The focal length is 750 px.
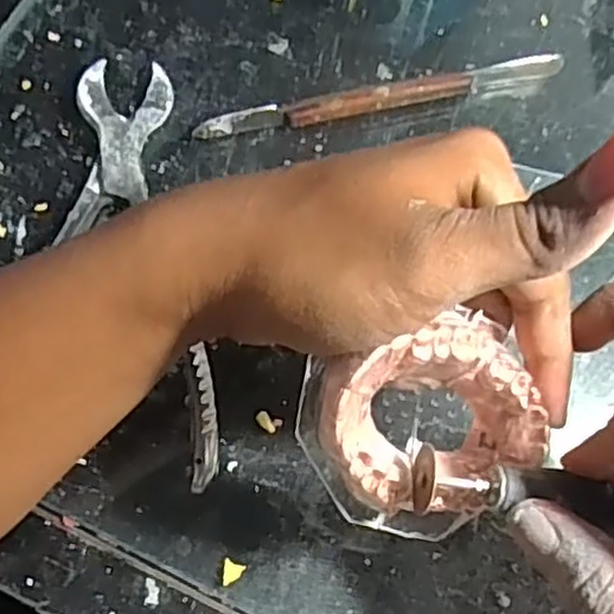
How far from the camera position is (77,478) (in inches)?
11.36

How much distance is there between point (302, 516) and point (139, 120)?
188 millimetres

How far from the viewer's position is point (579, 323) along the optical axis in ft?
0.817

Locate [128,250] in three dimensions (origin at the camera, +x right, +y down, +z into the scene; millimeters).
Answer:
(-52, -15, 221)

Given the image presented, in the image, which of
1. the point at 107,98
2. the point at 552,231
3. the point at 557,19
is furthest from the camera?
the point at 557,19

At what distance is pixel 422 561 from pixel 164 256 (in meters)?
0.156

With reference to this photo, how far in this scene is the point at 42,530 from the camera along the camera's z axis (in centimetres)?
28.2

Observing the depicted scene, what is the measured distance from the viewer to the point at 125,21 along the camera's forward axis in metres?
0.371

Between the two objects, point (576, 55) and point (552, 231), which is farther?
point (576, 55)

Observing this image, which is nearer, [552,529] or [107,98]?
[552,529]

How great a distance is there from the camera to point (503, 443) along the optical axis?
258 mm

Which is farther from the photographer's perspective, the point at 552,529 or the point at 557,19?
the point at 557,19

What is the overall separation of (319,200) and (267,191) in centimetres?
1.6

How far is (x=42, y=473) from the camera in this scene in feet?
0.817

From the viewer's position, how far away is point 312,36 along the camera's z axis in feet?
1.232

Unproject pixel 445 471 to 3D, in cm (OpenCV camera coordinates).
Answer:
(4.6, 5.6, 25.0)

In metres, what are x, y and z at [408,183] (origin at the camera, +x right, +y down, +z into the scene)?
(0.028, -0.033, 0.212)

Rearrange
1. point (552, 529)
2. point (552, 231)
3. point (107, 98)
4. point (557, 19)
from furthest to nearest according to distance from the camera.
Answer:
point (557, 19) → point (107, 98) → point (552, 529) → point (552, 231)

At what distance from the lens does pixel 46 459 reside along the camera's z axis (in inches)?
9.66

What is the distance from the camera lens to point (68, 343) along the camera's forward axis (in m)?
0.219

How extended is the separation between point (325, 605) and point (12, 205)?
21.3cm

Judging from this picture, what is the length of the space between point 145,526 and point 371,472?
0.349ft
